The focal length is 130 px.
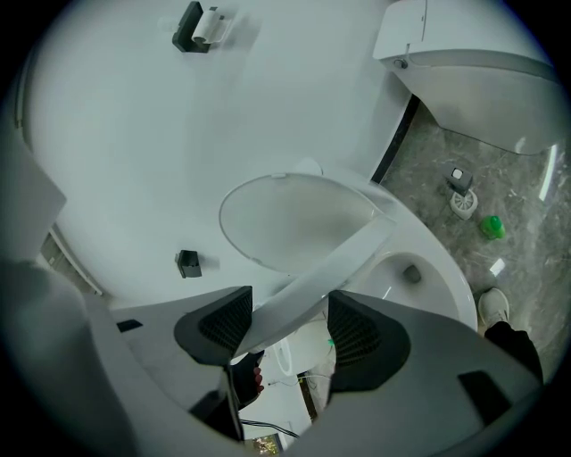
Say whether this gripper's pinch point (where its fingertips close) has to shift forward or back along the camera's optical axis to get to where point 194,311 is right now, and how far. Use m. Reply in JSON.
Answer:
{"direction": "back", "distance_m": 0.058}

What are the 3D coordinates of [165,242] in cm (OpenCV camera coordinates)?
(-72.1, 11.0, 63.7)

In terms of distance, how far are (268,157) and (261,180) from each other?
299 millimetres

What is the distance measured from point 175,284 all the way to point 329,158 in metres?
1.449

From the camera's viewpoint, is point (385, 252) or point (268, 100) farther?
point (268, 100)

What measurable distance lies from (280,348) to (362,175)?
1489 mm

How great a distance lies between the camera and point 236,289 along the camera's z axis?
8.2cm

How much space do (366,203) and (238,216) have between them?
33.1cm

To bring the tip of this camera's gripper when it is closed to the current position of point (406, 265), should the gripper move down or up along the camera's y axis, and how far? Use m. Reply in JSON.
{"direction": "down", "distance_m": 0.113}

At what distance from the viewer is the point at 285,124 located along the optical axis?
449 millimetres

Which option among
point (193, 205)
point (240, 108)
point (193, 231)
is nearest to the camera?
point (240, 108)

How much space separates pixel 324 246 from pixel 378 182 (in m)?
0.649

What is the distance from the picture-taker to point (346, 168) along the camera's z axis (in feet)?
2.060

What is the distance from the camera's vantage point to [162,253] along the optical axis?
0.677 metres

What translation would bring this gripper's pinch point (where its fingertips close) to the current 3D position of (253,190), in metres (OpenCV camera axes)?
(-0.068, -0.128, 0.188)

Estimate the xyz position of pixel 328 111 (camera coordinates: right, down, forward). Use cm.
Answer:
(16.9, -45.8, 44.0)

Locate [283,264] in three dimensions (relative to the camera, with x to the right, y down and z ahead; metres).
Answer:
(-0.013, 0.137, 0.442)

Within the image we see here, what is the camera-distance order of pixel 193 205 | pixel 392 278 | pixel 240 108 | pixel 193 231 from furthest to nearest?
pixel 193 231 → pixel 193 205 → pixel 392 278 → pixel 240 108

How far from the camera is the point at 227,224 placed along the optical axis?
349 millimetres

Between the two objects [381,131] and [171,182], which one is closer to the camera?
[171,182]

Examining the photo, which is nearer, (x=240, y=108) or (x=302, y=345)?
(x=240, y=108)

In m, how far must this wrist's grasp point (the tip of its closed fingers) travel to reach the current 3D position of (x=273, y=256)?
0.322

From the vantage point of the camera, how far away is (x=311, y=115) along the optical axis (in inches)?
17.45

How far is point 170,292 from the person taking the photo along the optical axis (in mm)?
959

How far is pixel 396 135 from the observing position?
540 millimetres

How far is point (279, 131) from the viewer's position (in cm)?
46.3

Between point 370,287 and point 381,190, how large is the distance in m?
0.331
